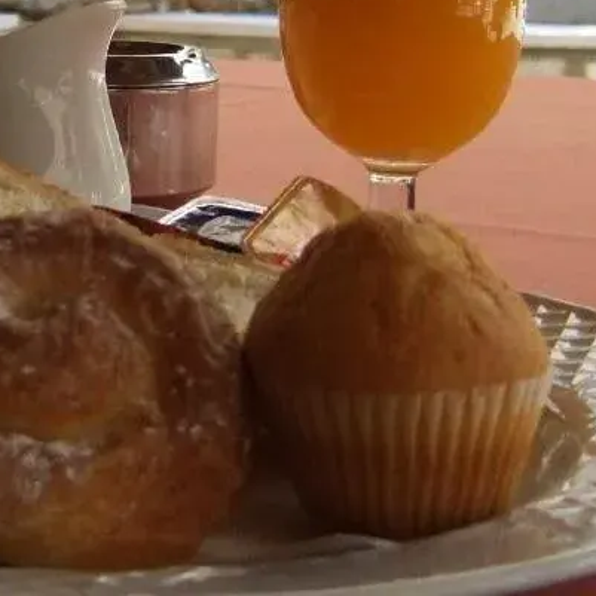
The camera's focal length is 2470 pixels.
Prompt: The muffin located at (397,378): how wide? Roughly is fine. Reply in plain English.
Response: roughly 66 millimetres

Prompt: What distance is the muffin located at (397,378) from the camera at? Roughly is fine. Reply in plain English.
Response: The camera is 567 millimetres from the muffin located at (397,378).

